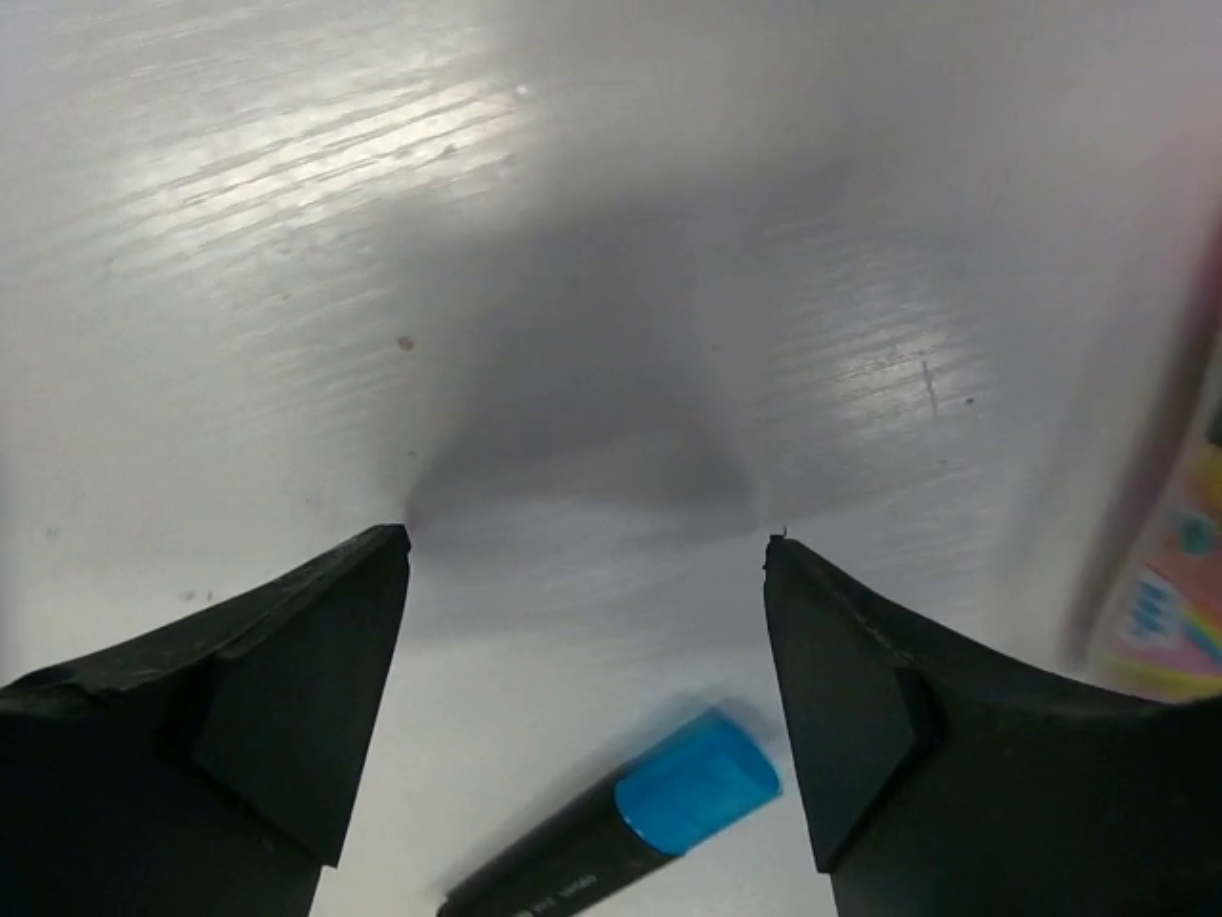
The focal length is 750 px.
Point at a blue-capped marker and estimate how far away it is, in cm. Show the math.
Location: (707, 774)
Edges: (579, 798), (631, 881)
Span in pixels = √((631 − 579)² + (881 − 798)²) = 98 px
Actual span ≈ 2.4 cm
Distance from the camera = focal length × actual span ÷ span in pixels = 750 × 2.4 ÷ 98 = 18.4 cm
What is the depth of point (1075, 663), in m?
0.18
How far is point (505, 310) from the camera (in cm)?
13.8
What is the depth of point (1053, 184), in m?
0.13
